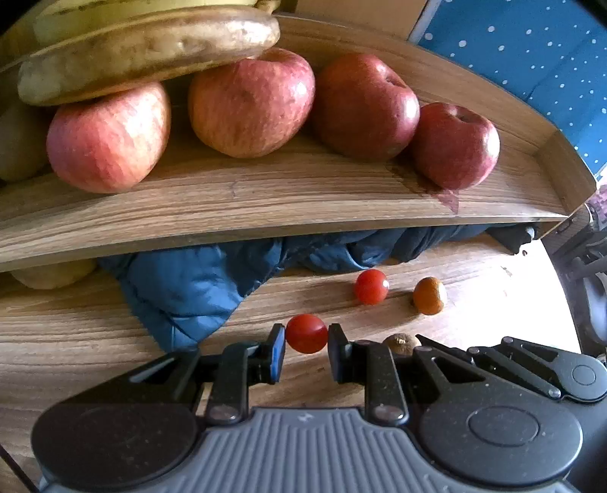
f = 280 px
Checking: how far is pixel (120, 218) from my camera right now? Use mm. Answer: 117 mm
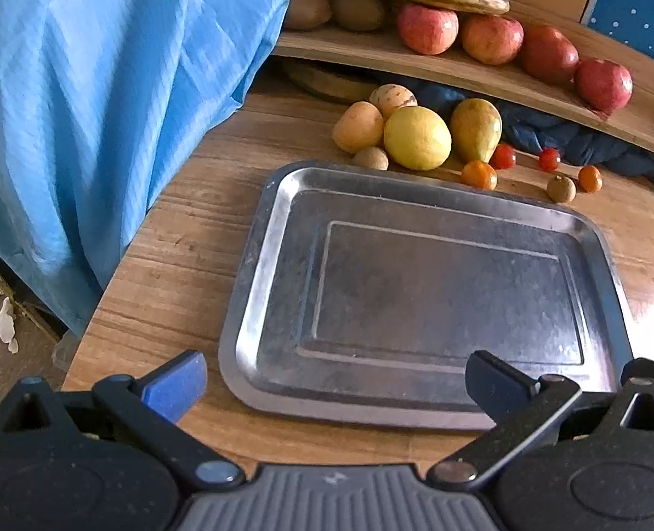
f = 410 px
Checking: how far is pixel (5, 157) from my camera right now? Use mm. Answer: 209 mm
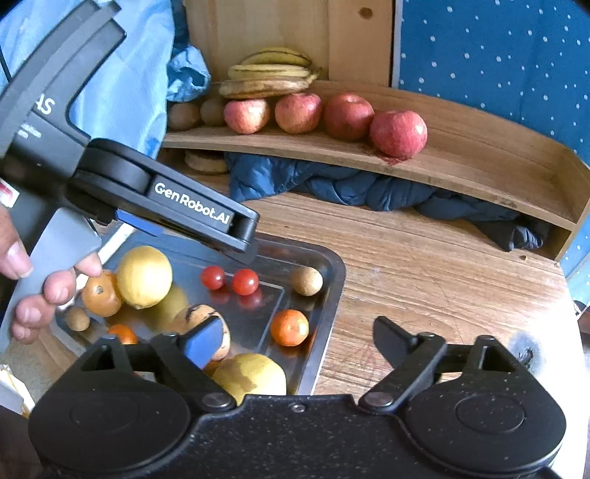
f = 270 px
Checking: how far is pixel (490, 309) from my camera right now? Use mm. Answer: 232 mm
